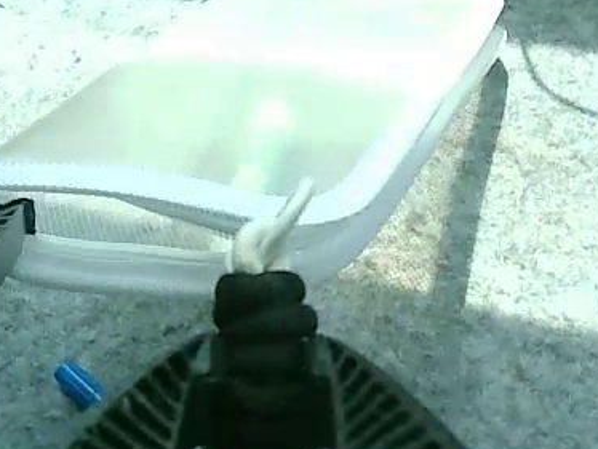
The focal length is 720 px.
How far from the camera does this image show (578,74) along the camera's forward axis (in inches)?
12.46

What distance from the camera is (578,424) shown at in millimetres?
240

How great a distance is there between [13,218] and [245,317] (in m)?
0.111

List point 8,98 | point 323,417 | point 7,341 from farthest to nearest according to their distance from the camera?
point 8,98
point 7,341
point 323,417

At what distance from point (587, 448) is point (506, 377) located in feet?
0.109

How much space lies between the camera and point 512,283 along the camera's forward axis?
0.269 metres

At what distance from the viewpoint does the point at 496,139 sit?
304mm

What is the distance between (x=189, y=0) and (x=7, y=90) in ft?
0.342

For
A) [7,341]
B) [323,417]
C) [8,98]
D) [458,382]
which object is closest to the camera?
[323,417]

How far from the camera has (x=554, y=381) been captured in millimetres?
248

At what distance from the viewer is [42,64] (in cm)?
37.4

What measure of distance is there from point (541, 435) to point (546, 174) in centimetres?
10.5

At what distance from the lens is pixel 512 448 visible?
0.784 feet

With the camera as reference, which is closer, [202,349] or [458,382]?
[202,349]

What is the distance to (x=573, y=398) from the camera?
0.800 feet

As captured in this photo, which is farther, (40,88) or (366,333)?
(40,88)

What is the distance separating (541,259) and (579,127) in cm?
6.7

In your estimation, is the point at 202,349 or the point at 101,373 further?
the point at 101,373

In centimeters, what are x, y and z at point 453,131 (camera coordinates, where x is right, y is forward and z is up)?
(6.7, 31.0, 4.0)

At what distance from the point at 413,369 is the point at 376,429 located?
6.36 inches

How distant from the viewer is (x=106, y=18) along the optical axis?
38.5 cm

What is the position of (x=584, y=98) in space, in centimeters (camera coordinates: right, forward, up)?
(12.3, 30.9, 5.4)

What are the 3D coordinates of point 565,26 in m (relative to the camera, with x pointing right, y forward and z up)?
(0.123, 0.332, 0.092)
